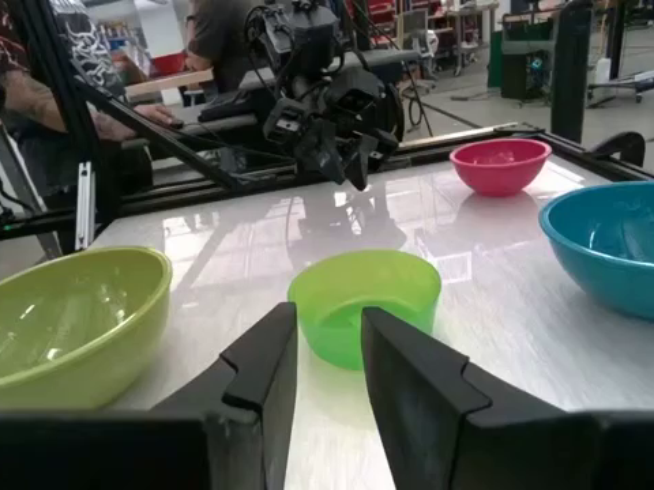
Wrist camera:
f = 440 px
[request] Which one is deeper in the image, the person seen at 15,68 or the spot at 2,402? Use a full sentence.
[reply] Between the spot at 2,402 and the person seen at 15,68, the one lying at greater depth is the person seen at 15,68.
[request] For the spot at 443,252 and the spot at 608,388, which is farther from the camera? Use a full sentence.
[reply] As for the spot at 443,252 and the spot at 608,388, the farther away is the spot at 443,252.
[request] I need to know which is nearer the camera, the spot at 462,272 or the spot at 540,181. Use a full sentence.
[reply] Checking the spot at 462,272 against the spot at 540,181, the one with less depth is the spot at 462,272.
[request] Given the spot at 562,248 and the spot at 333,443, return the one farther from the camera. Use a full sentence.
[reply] Comparing the spot at 333,443 and the spot at 562,248, the more distant object is the spot at 562,248.
